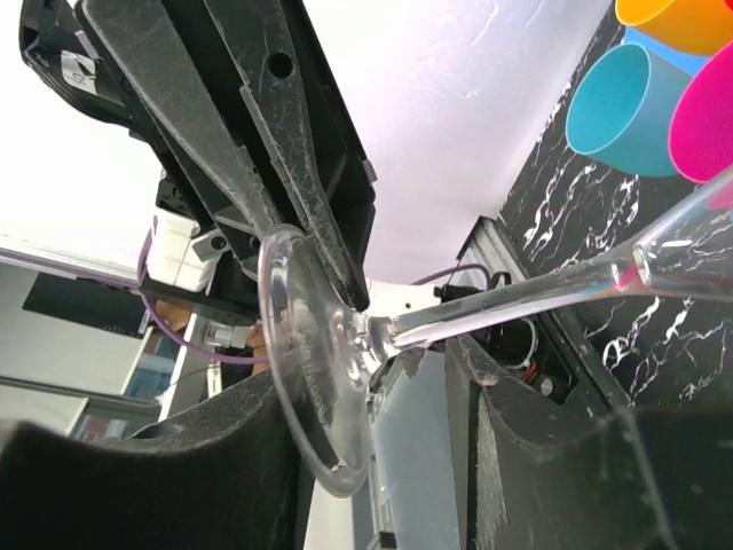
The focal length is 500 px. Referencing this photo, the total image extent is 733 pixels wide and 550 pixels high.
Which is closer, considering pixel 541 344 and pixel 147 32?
pixel 147 32

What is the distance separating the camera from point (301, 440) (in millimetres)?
95

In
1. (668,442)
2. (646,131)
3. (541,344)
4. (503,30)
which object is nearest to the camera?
(668,442)

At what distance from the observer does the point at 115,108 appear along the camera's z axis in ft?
0.86

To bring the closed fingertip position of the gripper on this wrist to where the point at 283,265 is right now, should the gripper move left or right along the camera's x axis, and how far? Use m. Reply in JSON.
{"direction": "left", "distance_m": 0.023}

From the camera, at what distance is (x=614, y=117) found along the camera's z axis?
37.7 centimetres

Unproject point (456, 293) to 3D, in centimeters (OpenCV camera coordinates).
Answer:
(10.6, 2.2, 57.7)

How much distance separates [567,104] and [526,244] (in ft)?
0.69

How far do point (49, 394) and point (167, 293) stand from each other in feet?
9.80

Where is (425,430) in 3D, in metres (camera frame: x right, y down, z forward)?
(0.103, 0.269, 0.851)

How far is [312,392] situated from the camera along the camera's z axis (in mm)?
100

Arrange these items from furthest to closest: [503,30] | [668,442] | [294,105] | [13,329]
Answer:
1. [13,329]
2. [503,30]
3. [294,105]
4. [668,442]

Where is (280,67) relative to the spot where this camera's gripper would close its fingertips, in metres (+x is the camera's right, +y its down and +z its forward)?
(-0.033, -0.085, 0.013)

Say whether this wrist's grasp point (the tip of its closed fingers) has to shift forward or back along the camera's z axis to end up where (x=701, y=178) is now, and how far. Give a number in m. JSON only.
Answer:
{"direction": "forward", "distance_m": 0.104}

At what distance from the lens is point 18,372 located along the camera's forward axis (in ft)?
9.81

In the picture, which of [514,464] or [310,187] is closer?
[514,464]

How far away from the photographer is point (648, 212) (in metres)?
0.49

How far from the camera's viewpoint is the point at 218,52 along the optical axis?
0.16m

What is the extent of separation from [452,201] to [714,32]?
0.53 m

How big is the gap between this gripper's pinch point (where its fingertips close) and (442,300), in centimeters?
42.8

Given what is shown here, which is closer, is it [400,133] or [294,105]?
[294,105]

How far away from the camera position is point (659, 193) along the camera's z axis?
0.48 m

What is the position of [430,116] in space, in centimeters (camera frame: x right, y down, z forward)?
(9.8, -24.2, 75.3)

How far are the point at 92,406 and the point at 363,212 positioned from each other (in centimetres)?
327.7

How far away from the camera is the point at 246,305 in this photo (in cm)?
54.3

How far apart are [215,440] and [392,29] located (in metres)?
0.72

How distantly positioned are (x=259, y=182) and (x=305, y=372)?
69 millimetres
